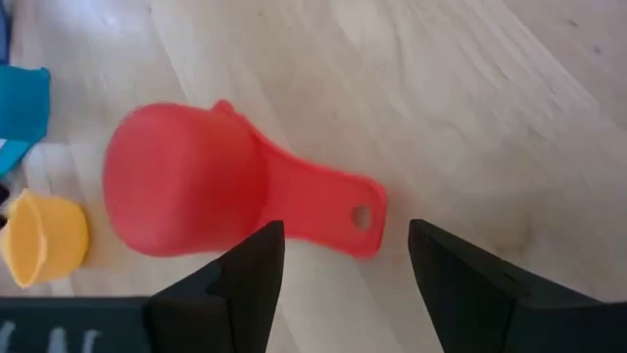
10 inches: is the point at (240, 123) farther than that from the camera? No.
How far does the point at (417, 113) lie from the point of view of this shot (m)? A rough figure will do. I'd estimate 0.12 meters.
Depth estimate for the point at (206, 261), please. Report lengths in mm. 185 millimeters, roughly.
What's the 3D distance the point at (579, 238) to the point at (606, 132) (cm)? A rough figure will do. About 3 centimeters apart.
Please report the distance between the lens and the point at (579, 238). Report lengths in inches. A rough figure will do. 4 inches.
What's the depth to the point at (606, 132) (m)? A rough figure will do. 0.09 meters from the camera.
